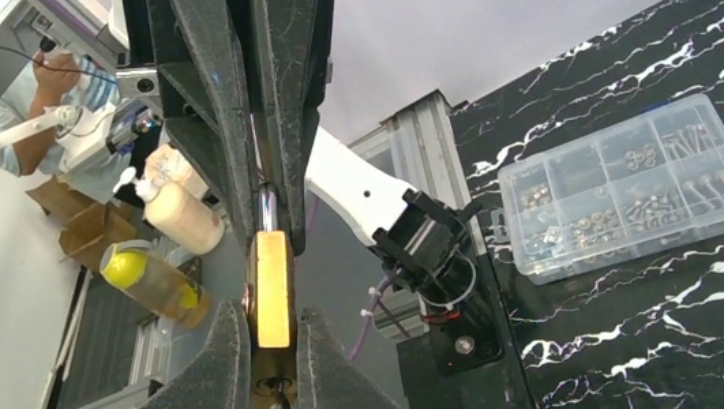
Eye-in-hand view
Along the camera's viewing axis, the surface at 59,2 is 654 mm out.
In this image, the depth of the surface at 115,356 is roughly 2137 mm.
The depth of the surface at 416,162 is 820 mm.
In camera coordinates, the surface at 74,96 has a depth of 1287 mm.
